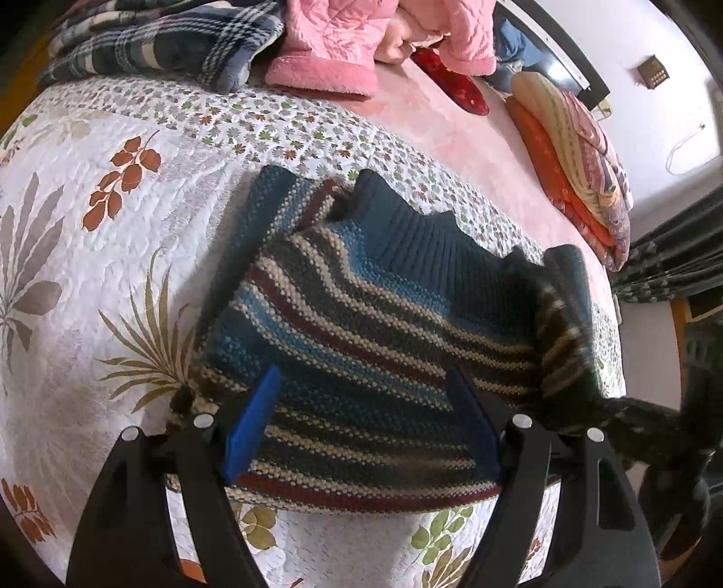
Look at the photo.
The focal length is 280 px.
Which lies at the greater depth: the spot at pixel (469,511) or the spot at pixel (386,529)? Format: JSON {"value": "spot at pixel (469,511)"}
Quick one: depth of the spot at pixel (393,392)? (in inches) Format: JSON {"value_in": 7.1}
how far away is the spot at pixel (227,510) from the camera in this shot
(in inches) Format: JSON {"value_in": 1.6}
